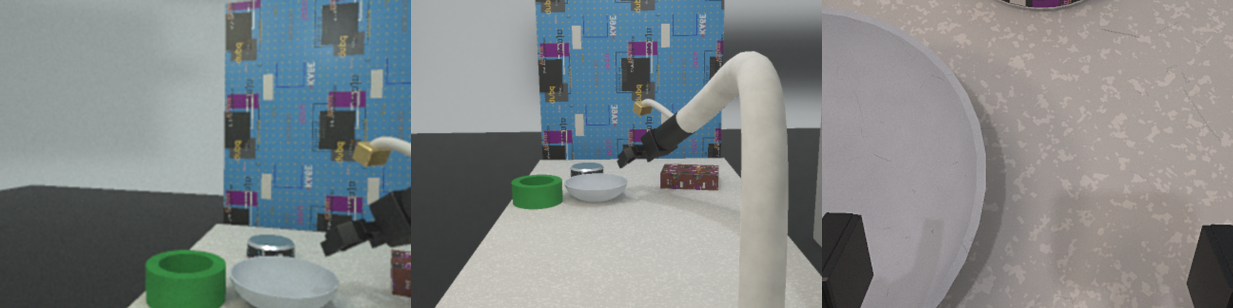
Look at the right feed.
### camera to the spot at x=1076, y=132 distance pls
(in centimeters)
21.2 centimeters

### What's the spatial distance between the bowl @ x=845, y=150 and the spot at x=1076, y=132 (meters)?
0.097 meters

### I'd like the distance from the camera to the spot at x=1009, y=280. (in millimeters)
185 millimeters

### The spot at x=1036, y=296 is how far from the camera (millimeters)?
183 millimeters

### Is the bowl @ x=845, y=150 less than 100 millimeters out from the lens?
no

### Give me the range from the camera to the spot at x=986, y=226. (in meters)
0.194 meters

